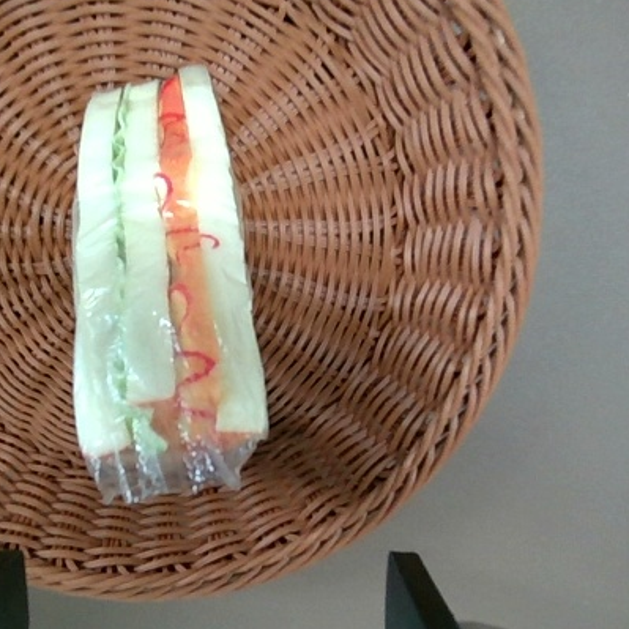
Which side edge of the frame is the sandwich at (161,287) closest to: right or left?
left
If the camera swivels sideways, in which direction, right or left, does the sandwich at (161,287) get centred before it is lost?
left
